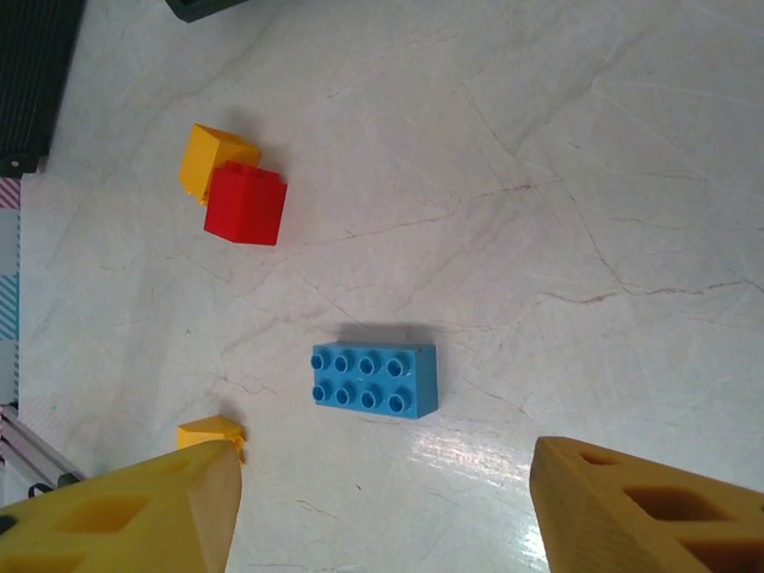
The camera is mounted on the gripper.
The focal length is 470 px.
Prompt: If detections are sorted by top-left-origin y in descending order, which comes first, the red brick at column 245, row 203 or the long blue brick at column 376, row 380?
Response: the long blue brick

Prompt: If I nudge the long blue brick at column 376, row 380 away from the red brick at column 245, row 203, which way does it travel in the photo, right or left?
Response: right

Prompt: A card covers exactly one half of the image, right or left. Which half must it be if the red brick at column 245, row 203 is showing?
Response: right

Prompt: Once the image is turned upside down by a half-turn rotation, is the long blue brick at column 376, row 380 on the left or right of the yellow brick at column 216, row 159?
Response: left

